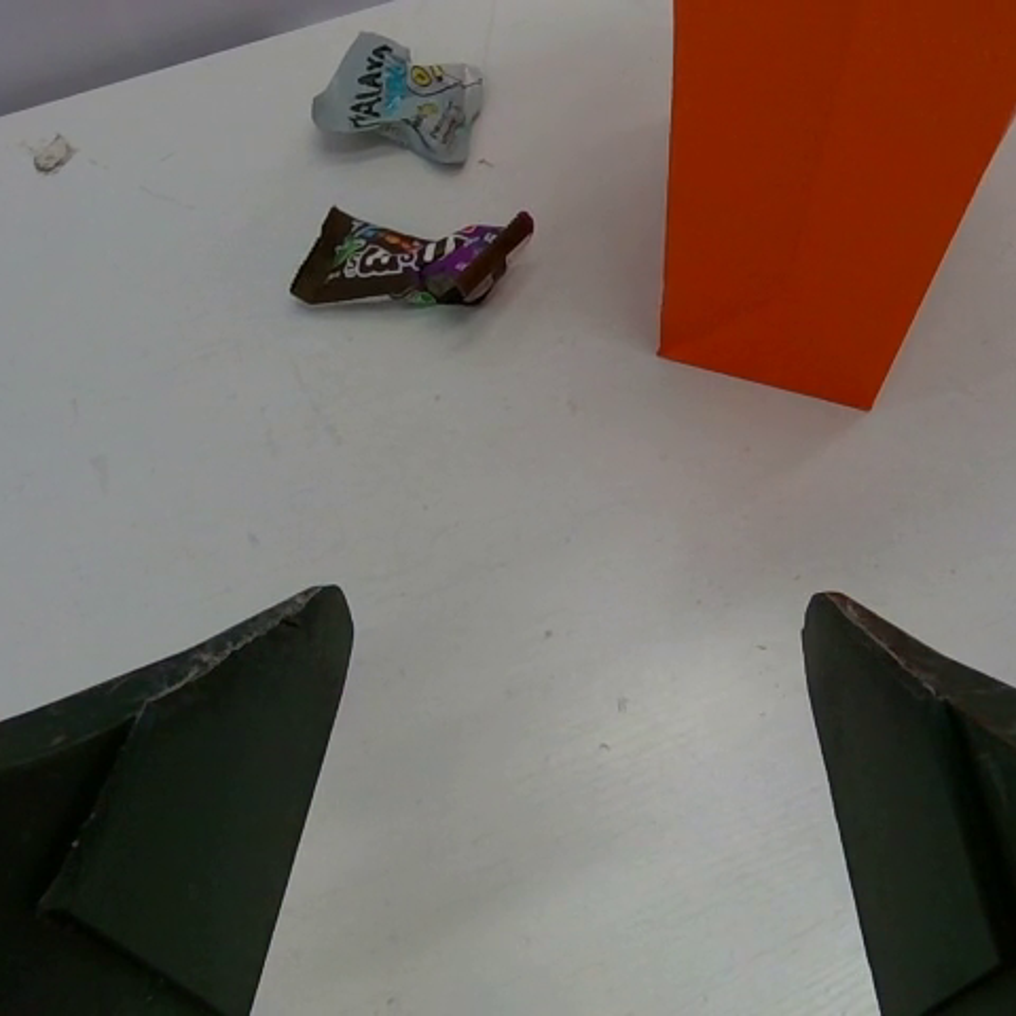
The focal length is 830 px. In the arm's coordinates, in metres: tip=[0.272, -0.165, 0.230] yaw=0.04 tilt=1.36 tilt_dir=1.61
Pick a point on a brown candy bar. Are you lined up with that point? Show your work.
Brown candy bar: at (411, 259)
Where the gripper would land if lowered straight down: (592, 797)
Offset right in the image ~ -0.092 m
Offset up in the image ~ 0.254 m
Image right, in the arm's axes = (cos(yaw), sin(yaw)) = (cos(0.04), sin(0.04)) = (0.999, 0.040)
Image up, in the arm's axes = (-sin(yaw), cos(yaw)) = (-0.040, 0.999)
Move = offset right * image right + offset up * image up = -0.092 * (0.999, 0.040) + 0.254 * (-0.040, 0.999) = (-0.102, 0.250) m
Target = tip + move = (0.272, -0.165) + (-0.102, 0.250) = (0.170, 0.085) m
Distance to move = sqrt((-0.102)**2 + 0.250**2) = 0.270 m
Lined up (within 0.02 m)? 0.270 >= 0.02, so no
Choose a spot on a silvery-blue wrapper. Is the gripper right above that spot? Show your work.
Silvery-blue wrapper: at (401, 96)
Where the gripper would land if lowered straight down: (592, 797)
Offset right in the image ~ -0.115 m
Offset up in the image ~ 0.393 m
Image right, in the arm's axes = (cos(yaw), sin(yaw)) = (cos(0.04), sin(0.04)) = (0.999, 0.040)
Image up, in the arm's axes = (-sin(yaw), cos(yaw)) = (-0.040, 0.999)
Move = offset right * image right + offset up * image up = -0.115 * (0.999, 0.040) + 0.393 * (-0.040, 0.999) = (-0.131, 0.388) m
Target = tip + move = (0.272, -0.165) + (-0.131, 0.388) = (0.141, 0.223) m
Distance to move = sqrt((-0.131)**2 + 0.388**2) = 0.410 m
Lined up (within 0.02 m)? 0.410 >= 0.02, so no
